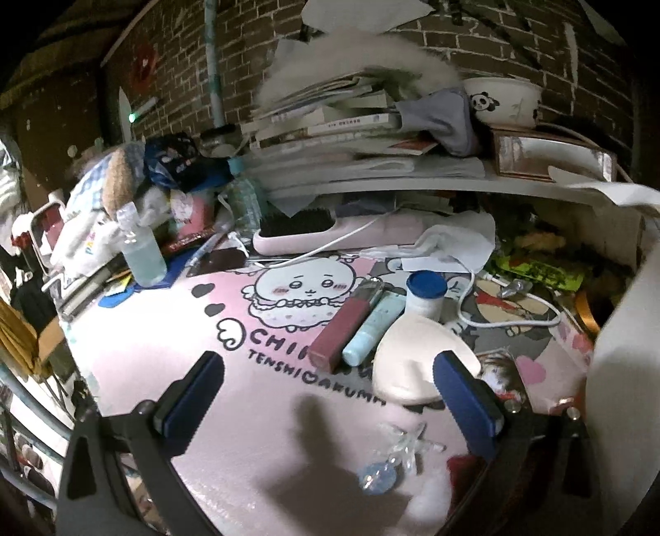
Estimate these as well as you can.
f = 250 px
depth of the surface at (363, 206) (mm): 286
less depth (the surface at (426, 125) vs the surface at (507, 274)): surface at (507, 274)
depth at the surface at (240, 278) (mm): 261
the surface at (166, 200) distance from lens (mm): 321
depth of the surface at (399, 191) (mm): 301
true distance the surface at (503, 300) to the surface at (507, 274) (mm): 39
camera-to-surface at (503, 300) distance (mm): 192
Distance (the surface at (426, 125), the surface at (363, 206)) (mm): 130
